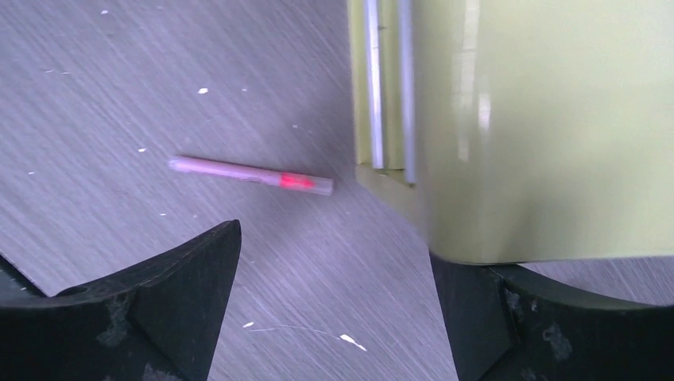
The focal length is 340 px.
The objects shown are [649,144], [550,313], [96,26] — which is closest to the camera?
[550,313]

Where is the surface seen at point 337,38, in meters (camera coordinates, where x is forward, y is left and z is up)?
(0.252, 0.001, 0.113)

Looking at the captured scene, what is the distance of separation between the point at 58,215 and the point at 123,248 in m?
0.050

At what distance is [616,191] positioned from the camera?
0.089m

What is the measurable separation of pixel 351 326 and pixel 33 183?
0.867 ft

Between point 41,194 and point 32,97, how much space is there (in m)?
0.068

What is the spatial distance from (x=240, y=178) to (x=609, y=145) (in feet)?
0.730

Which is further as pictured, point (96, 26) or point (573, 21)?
point (96, 26)

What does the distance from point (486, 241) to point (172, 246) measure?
24.1 centimetres

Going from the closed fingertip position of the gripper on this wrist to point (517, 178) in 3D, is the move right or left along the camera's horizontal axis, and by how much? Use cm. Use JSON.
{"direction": "right", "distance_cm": 4.9}

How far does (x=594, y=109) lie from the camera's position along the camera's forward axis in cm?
8.4

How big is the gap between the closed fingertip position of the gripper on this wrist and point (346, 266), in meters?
0.140

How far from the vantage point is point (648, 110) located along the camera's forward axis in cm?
8.4

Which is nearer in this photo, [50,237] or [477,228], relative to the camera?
[477,228]

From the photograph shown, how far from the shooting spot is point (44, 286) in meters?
0.257

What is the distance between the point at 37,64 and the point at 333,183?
22.0 cm

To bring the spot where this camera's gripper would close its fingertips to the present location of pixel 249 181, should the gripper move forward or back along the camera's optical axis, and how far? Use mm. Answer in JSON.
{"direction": "forward", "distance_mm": 111}

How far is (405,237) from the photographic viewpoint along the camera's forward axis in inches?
11.17

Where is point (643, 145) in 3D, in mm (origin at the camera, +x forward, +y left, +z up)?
(86, -77, 12)

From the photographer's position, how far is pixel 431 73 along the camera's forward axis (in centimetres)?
8.8

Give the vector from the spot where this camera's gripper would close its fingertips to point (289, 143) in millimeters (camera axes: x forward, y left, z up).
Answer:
(111, 34, 53)

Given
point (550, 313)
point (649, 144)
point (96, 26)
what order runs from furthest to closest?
point (96, 26) → point (649, 144) → point (550, 313)

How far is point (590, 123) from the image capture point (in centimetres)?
8.5

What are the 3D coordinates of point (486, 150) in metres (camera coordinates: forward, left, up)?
(0.087, -0.038, 0.011)

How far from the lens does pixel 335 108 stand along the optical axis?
10.23 inches

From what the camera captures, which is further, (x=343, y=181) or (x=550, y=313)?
(x=343, y=181)

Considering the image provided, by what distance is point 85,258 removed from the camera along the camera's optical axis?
257mm
